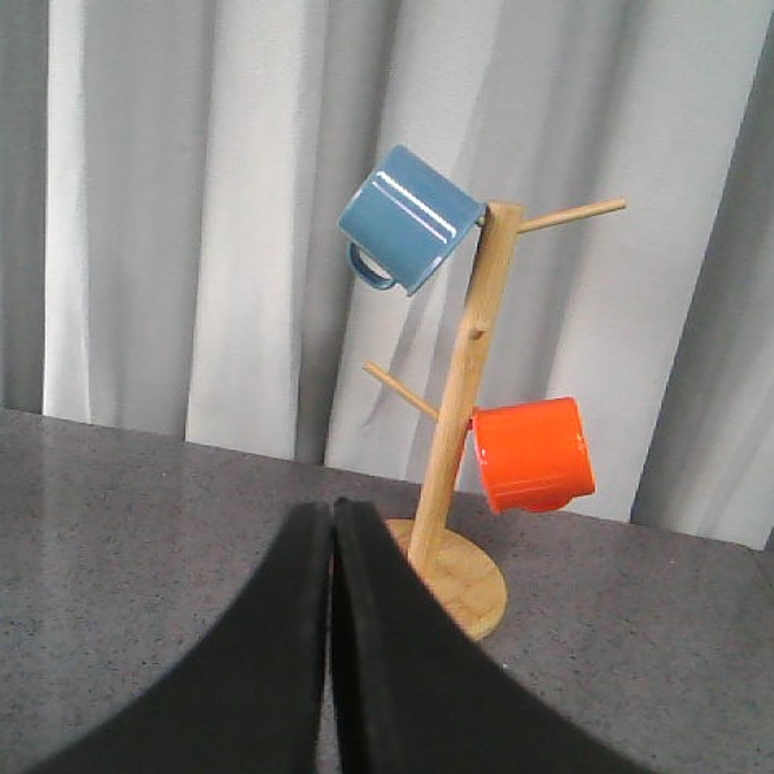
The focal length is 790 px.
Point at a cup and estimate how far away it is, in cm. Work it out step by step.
Location: (407, 216)
Endpoints: (356, 192), (444, 257)
Size in pixels = sqrt((444 - 356)^2 + (257 - 192)^2) = 109 px
True size ≈ 6.6 cm
Depth = focal length * true size / size in pixels = 790 * 6.6 / 109 = 47.8 cm
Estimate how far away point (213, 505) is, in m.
0.653
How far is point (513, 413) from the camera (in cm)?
53.1
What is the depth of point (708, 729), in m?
0.508
